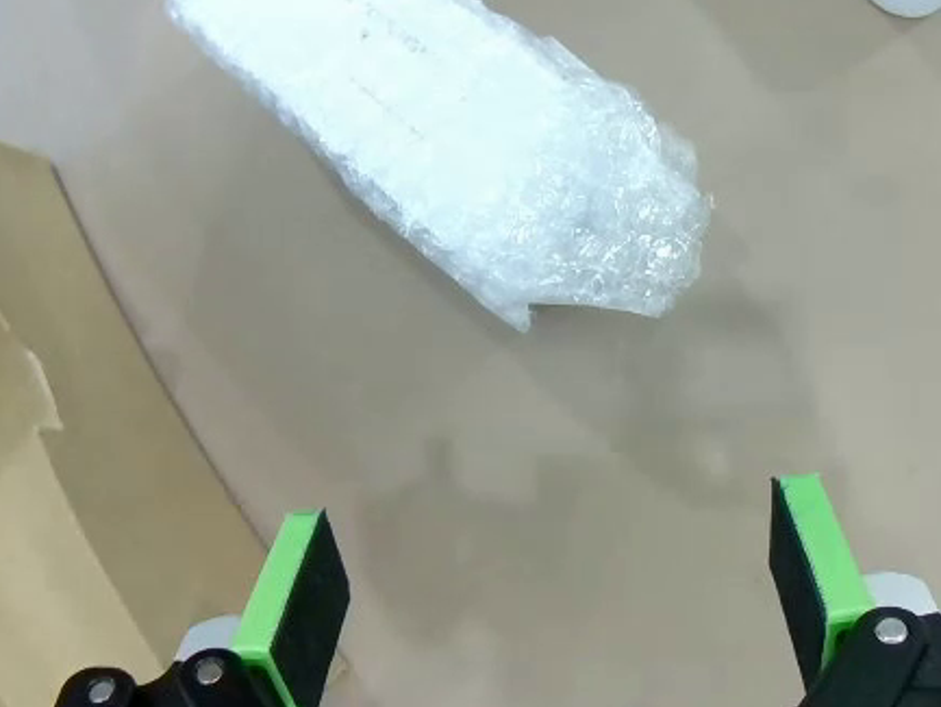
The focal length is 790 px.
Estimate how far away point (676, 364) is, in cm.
24.4
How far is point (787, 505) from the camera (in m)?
0.127
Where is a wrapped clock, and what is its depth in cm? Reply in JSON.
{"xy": [418, 92], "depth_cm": 18.3}
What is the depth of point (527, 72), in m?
0.180
